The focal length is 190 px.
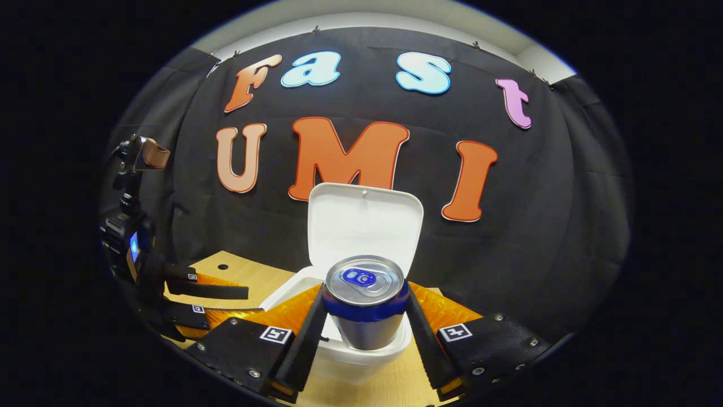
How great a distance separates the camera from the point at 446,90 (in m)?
0.387

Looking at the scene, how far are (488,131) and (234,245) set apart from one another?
1153 millimetres

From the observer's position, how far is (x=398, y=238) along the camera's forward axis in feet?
0.913

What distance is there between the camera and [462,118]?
0.409 metres

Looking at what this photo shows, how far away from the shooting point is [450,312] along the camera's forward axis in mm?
86

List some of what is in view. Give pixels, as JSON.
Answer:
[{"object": "bin", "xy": [361, 356]}]

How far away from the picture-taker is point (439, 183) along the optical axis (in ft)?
1.596

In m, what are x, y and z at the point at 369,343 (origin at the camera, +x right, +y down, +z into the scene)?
(0.006, 0.139, 0.120)

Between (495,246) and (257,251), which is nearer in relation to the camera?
(495,246)

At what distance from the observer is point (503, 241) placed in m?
0.502

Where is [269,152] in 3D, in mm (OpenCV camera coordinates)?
(-318, -216, 527)

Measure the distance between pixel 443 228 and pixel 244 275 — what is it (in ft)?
2.674

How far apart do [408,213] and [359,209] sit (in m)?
0.075

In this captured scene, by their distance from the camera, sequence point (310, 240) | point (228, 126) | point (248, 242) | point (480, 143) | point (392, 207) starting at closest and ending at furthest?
point (392, 207) → point (310, 240) → point (480, 143) → point (228, 126) → point (248, 242)

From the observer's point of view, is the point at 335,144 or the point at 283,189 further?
the point at 283,189

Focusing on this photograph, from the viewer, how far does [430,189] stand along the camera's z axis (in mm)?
496

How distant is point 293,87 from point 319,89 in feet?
0.350

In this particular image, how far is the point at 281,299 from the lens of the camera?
0.225 meters
